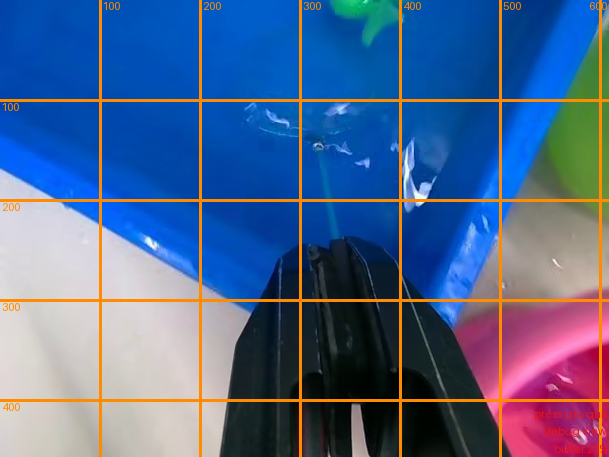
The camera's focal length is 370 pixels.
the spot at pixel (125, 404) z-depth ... 190mm
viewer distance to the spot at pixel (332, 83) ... 162mm
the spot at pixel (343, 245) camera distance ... 84mm
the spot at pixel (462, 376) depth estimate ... 56mm
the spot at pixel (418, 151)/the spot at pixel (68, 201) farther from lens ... the spot at pixel (418, 151)
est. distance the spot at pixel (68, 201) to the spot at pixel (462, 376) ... 118mm
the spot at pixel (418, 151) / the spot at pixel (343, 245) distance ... 90mm
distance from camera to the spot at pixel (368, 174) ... 156mm
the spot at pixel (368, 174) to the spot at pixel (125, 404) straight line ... 168mm
